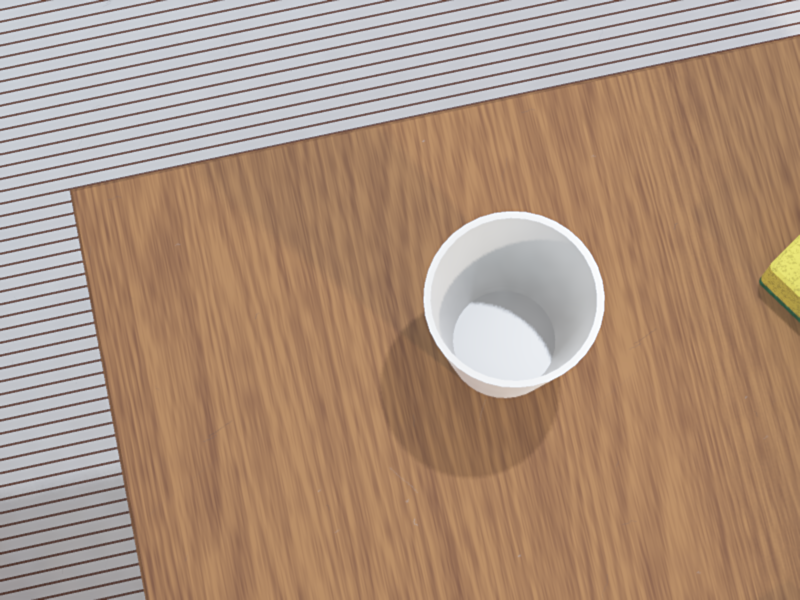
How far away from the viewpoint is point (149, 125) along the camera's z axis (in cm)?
183.8

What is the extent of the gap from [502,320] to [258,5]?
3.083 feet

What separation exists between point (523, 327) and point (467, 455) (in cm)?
7.5

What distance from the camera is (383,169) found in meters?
1.02

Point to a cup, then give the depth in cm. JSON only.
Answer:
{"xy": [513, 302], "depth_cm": 100.2}

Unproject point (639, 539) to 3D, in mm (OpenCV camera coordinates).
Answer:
(126, 126, 977)

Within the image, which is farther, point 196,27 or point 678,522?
point 196,27

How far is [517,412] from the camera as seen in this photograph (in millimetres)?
992

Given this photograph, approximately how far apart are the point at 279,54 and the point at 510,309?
907mm

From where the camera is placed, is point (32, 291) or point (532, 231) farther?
point (32, 291)

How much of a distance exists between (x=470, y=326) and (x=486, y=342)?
0.040 feet

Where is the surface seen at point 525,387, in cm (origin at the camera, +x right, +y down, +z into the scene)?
(6.1, 4.2, 90.0)

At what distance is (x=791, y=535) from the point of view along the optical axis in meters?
0.98

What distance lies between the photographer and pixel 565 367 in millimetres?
890

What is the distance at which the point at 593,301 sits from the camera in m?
0.91

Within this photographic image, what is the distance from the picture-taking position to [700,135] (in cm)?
102.6

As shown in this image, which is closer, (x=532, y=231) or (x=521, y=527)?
(x=532, y=231)

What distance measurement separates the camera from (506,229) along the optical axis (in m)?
0.92
